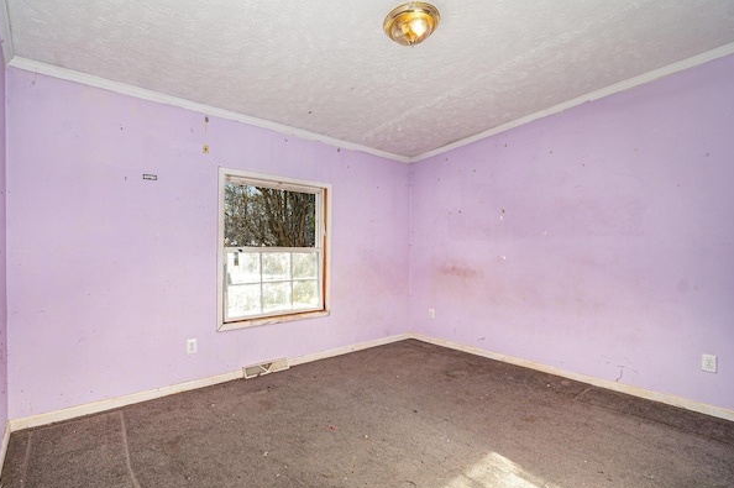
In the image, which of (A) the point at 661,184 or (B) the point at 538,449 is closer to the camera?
(B) the point at 538,449

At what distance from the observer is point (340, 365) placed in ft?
11.4

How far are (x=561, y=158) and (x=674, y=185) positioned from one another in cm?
87

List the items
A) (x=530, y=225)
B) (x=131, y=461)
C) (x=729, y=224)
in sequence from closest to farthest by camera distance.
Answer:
(x=131, y=461) < (x=729, y=224) < (x=530, y=225)

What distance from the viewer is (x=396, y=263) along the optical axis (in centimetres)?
451

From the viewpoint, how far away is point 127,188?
2.56 metres

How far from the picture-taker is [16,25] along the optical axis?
1903 mm

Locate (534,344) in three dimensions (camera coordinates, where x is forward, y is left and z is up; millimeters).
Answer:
(3382, -1662, -1002)

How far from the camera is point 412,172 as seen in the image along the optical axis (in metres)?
4.70

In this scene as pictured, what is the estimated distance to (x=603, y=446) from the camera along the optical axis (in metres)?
2.04

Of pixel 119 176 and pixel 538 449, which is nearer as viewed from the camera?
pixel 538 449

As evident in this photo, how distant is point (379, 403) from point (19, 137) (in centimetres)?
312

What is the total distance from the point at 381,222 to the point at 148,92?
2.72 m

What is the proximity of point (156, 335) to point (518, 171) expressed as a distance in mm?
3702

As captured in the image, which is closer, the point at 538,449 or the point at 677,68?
the point at 538,449

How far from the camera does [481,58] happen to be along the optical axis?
2.37 metres

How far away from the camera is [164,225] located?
8.92ft

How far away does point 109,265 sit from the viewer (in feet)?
8.08

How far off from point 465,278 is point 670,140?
84.6 inches

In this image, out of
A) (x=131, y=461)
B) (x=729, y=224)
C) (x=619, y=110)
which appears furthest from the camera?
(x=619, y=110)

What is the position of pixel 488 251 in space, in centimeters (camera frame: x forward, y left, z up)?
(379, -135, -9)

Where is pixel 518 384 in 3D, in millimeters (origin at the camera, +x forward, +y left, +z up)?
(2992, -1335, -1251)

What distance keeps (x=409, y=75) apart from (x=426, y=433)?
8.29ft
